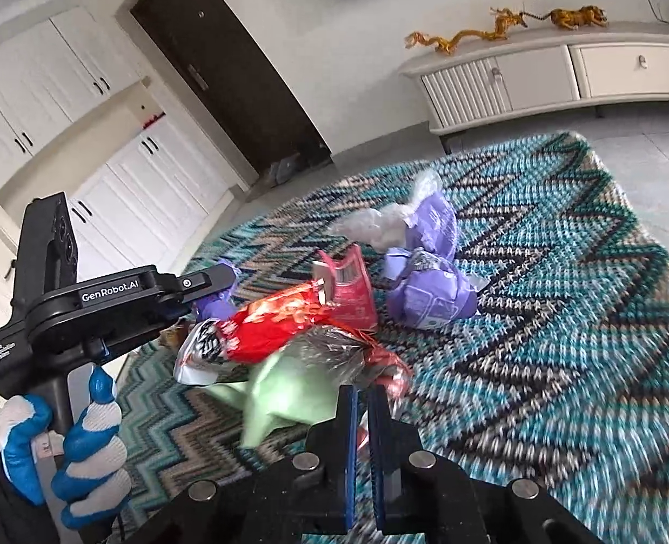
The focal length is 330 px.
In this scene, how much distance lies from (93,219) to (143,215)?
0.371 m

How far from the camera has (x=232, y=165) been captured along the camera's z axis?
246.7 centimetres

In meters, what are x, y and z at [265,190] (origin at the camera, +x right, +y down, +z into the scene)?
(-0.488, -0.579, 2.258)

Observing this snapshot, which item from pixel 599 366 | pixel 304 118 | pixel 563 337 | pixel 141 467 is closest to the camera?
pixel 599 366

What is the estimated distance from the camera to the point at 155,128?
202.1 cm

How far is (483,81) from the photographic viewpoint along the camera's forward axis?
3.213ft

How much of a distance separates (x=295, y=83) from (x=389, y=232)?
155.9 cm

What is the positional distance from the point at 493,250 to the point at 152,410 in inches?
13.86

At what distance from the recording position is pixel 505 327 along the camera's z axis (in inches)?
6.22

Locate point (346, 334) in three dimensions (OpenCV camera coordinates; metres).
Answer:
(0.006, 0.032, 0.170)

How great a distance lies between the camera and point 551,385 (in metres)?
0.122

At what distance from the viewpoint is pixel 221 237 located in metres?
0.493

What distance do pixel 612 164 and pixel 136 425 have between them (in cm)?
132.9

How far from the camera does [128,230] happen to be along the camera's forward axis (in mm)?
1780

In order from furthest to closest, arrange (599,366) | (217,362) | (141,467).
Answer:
(141,467) > (217,362) > (599,366)

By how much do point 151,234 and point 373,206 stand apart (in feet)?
6.698

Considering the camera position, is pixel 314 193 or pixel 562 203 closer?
pixel 562 203

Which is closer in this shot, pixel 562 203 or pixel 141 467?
pixel 562 203

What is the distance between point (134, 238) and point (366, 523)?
213.9cm

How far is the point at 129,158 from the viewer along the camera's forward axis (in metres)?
1.828

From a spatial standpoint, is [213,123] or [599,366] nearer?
[599,366]

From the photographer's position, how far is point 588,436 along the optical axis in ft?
0.314

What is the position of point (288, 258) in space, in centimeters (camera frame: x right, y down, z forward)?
(-4.6, -1.4, 33.4)
